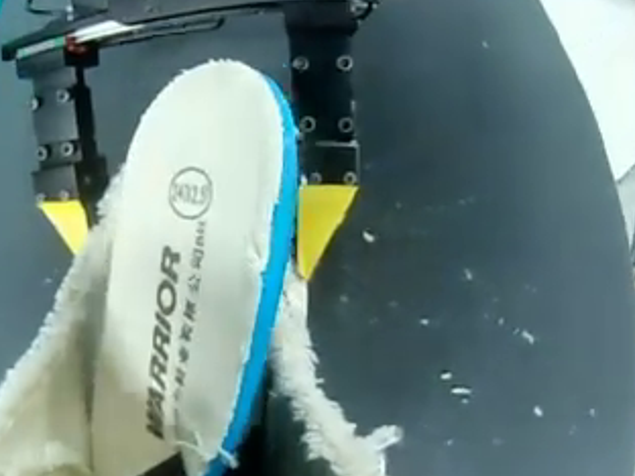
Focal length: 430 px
Input: Between the point at (247, 27) and the point at (133, 336), which is nearer the lens?
Output: The point at (133, 336).
Input: Estimate the distance from the camera to the point at (361, 218). [centimetres] No need to be exact.
Output: 18 cm.
Input: Is the point at (401, 454) more distant from the camera than 20 cm?
Output: No.
Input: How much farther off is the point at (463, 60) than the point at (320, 37)? [centimetres] No need to be exact.
Output: 8 cm.
Input: Say the depth of the point at (391, 68). [centimetres] No need to be exact.
Output: 20 cm.
Input: I want to know how far the point at (401, 454) is from the point at (361, 218). [centimetres] No need to be exact.
Output: 10 cm.
